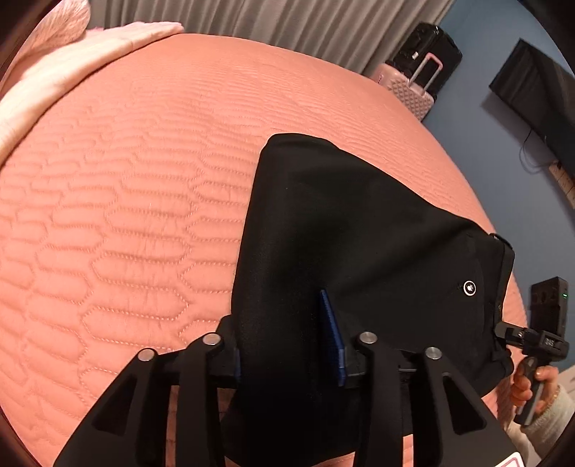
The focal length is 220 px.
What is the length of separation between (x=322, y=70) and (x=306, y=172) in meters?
0.736

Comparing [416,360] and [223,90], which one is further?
[223,90]

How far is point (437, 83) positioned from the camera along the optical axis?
38.07 inches

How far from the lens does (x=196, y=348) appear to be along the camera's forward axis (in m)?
0.073

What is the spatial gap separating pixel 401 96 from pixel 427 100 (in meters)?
0.209

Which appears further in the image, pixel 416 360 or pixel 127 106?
pixel 127 106

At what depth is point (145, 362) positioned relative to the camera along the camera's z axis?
61mm

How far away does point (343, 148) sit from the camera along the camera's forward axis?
31.2cm

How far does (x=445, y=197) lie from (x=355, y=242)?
0.384m

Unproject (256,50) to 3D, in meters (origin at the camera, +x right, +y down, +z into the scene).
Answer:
(-0.114, -0.657, 0.559)

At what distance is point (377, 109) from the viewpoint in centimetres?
57.0

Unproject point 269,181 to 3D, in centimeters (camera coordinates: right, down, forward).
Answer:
(-1.6, -4.9, 17.9)

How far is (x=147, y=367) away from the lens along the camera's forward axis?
0.059 meters

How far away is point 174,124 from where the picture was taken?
21.4 centimetres

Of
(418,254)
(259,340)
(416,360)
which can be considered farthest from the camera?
(418,254)

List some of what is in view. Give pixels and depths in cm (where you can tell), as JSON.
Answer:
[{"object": "dark screen", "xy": [538, 97]}, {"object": "metal button", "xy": [470, 287]}, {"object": "pink suitcase", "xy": [414, 89], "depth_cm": 101.7}, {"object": "salmon quilted bedspread", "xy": [107, 216], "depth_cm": 13.5}]

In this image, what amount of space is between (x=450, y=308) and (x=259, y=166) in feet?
0.768

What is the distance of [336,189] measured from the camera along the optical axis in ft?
0.629
